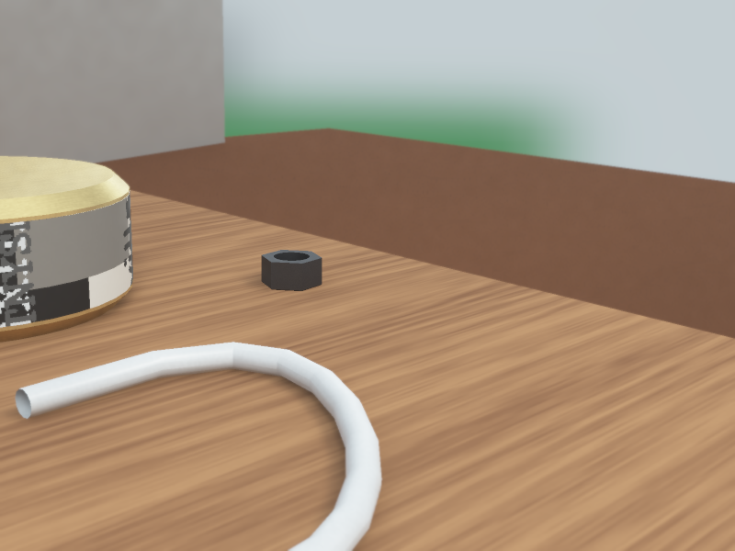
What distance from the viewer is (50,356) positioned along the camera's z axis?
22.8cm

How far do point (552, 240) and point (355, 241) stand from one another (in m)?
0.67

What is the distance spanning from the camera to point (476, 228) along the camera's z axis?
3.43 metres

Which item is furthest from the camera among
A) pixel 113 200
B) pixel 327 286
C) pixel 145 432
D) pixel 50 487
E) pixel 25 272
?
pixel 327 286

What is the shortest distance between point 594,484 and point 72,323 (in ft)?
0.46

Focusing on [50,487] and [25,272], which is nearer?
[50,487]

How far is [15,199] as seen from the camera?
9.11 inches

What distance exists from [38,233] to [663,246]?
316.3 cm

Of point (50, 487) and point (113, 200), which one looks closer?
point (50, 487)

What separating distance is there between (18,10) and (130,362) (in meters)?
4.40

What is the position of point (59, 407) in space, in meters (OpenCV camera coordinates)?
(-0.062, 0.026, 0.197)

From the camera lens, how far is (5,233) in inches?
8.98

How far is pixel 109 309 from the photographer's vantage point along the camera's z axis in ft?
0.86

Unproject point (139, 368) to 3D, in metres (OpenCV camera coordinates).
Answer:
(-0.049, 0.020, 0.209)

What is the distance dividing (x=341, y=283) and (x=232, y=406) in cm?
10.1

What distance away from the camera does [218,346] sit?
220 mm

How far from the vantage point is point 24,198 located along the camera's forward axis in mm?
233

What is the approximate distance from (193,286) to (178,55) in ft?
16.67

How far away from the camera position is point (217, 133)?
5.53 metres

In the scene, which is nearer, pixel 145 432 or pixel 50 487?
pixel 50 487

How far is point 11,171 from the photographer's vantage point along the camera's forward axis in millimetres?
270

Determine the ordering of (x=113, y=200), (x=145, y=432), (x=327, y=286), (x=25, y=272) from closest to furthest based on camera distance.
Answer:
(x=145, y=432) → (x=25, y=272) → (x=113, y=200) → (x=327, y=286)

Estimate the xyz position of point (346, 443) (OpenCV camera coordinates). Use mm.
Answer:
(-4, 30, 175)
